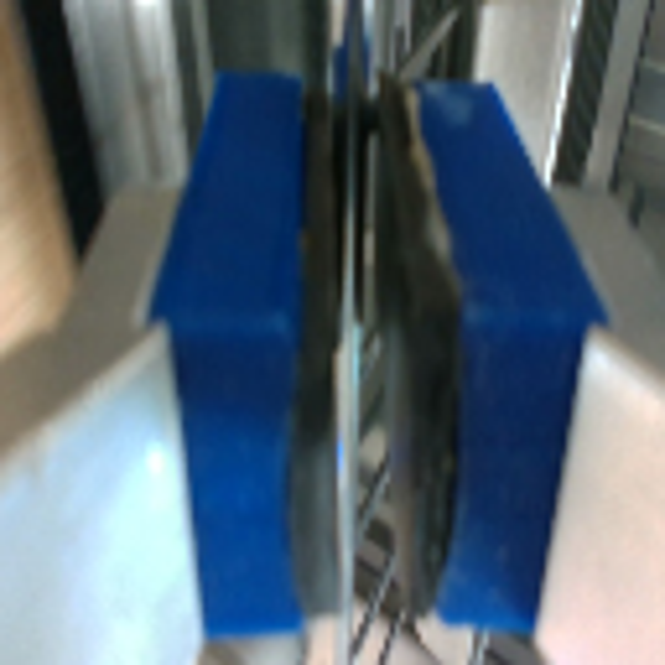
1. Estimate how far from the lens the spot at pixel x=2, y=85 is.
roughly 14.8 cm
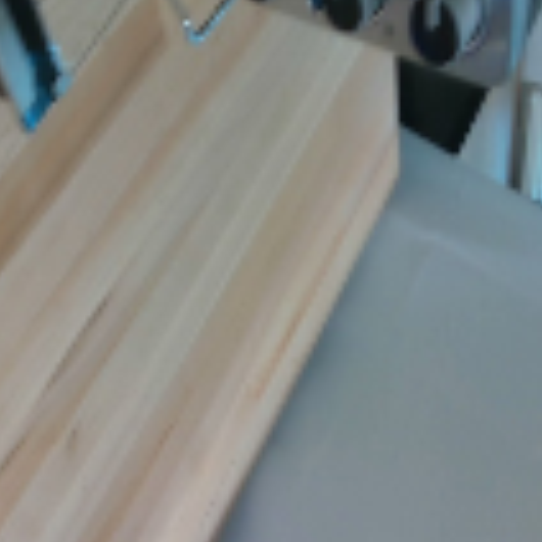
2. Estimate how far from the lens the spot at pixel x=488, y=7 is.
roughly 34.2 cm
